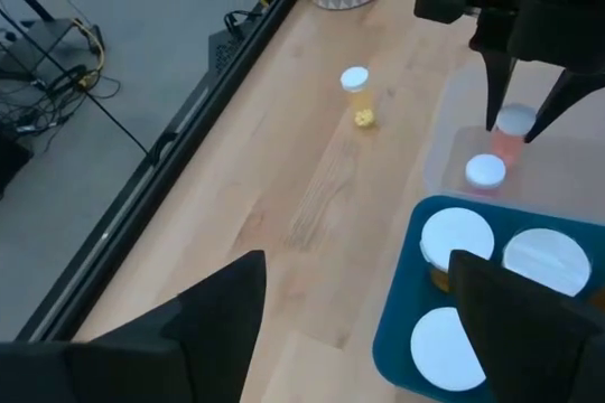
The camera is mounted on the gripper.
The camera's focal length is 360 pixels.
Query: Which side of centre, left or right, is the only one the pink-orange medicine bottle at pixel column 517, row 116 is present in?
Result: right
Query: From the camera's view, which way would the pink-orange medicine bottle at pixel column 517, row 116 have to be slid to move it toward the gripper, right or left?
Result: left
Query: Would cropping away the right half of the photo leave the white cap at pixel column 543, row 255 in it?
Result: no
Query: Suppose the white cap at pixel column 543, row 255 gets bumped rightward in the photo. Does that move it toward the centre?
Result: no
